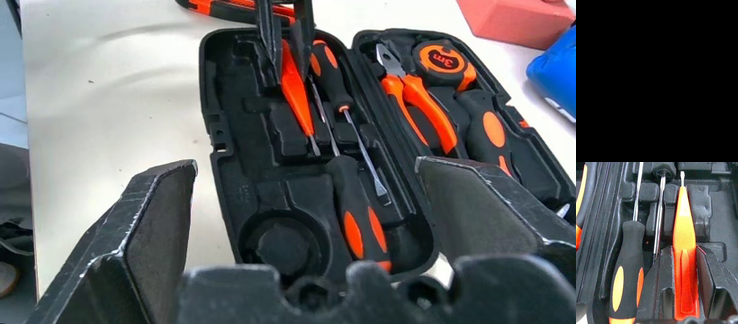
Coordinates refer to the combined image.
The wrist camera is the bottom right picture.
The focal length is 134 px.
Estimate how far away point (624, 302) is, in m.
0.09
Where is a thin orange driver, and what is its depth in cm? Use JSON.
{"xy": [684, 229], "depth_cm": 9.6}
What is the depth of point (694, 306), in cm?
8.5
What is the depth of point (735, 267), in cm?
10.9
